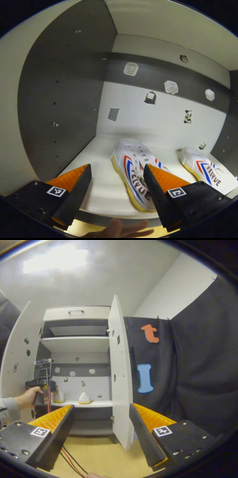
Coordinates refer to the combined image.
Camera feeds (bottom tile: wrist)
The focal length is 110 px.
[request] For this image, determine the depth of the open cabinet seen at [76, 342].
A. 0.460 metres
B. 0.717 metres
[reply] B.
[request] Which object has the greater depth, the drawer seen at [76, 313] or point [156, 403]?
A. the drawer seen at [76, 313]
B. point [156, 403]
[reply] B.
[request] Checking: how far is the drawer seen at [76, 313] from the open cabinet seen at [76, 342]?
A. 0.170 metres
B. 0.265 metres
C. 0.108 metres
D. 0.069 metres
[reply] B.
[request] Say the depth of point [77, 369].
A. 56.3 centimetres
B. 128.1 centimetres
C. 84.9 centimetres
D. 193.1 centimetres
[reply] C.
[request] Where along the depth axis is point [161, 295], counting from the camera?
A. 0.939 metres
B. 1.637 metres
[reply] B.
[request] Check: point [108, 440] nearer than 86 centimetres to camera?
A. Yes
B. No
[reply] A.
